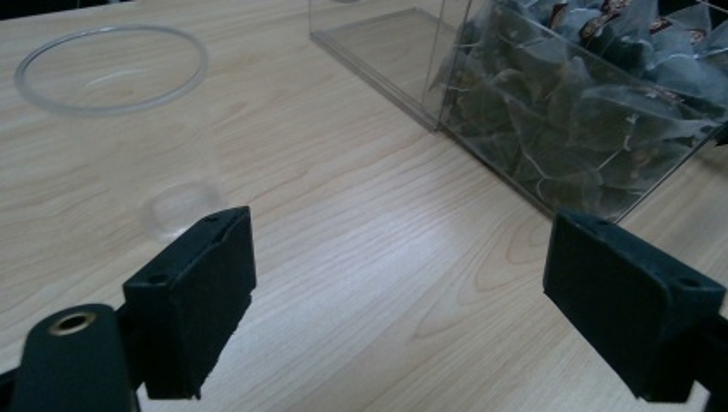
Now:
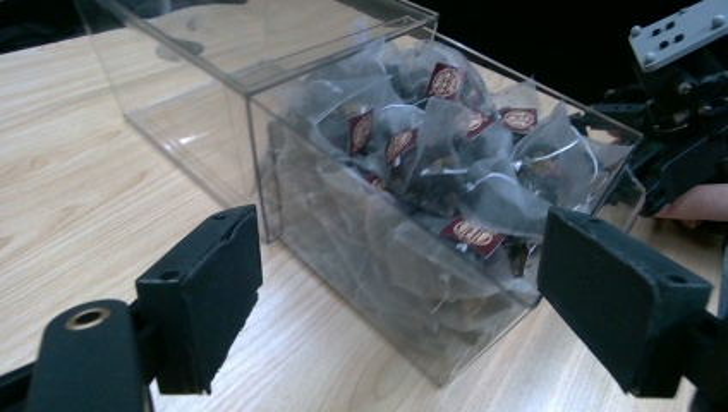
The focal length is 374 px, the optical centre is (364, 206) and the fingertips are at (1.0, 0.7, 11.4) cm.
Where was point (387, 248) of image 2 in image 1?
[572, 109]
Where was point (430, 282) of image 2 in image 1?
[611, 132]
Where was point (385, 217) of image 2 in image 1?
[577, 82]
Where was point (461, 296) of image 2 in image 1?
[637, 143]
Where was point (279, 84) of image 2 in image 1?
out of view
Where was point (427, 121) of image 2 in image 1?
out of view
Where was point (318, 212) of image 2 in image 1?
[504, 89]
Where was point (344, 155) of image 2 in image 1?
[549, 30]
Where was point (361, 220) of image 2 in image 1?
[550, 89]
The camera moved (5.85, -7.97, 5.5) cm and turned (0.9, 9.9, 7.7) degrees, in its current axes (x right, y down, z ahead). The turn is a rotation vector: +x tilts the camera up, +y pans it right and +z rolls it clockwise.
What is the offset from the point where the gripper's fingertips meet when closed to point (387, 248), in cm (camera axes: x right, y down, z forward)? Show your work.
Same point in image 1: (572, 109)
Lens distortion: small
Corrected for the turn = (572, 109) rotated by (-0.9, -9.9, -7.7) degrees = (481, 101)
Disparity in y = 101 - 248 = -147 px
Pixels from centre = 101 - 206 = -105 px
Depth = (focal length × move down - pixels from centre × move ahead) / disparity = (374 × (-7.97) - (-105) × 5.5) / (-147) = (-2980.78 - (-577.5)) / (-147) = -2403.28 / (-147) = 16.3 cm
Right of the camera = (x - centre x) × depth / focal length = (387 - 364) × 16.3 / 374 = 1.0 cm
Down from the camera = (y - centre y) × depth / focal length = (248 - 206) × 16.3 / 374 = 1.8 cm
From the fingertips = (right, down, depth) - fingertips = (1.0, 1.8, 16.3) - (1.0, 0.7, 11.4) = (0.0, 1.1, 4.9) cm
Would closing now pinch that exact spot? no
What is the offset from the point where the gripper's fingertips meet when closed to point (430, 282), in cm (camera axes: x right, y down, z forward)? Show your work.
Same point in image 1: (611, 132)
Lens distortion: small
Corrected for the turn = (611, 132) rotated by (-0.9, -9.9, -7.7) degrees = (516, 119)
Disparity in y = 119 - 282 = -163 px
Pixels from centre = 119 - 206 = -87 px
Depth = (focal length × move down - pixels from centre × move ahead) / disparity = (374 × (-7.97) - (-87) × 5.5) / (-163) = (-2980.78 - (-478.5)) / (-163) = -2502.28 / (-163) = 15.4 cm
Right of the camera = (x - centre x) × depth / focal length = (430 - 364) × 15.4 / 374 = 2.7 cm
Down from the camera = (y - centre y) × depth / focal length = (282 - 206) × 15.4 / 374 = 3.1 cm
From the fingertips = (right, down, depth) - fingertips = (2.7, 3.1, 15.4) - (1.0, 0.7, 11.4) = (1.7, 2.4, 4.0) cm
Would closing now pinch that exact spot? no
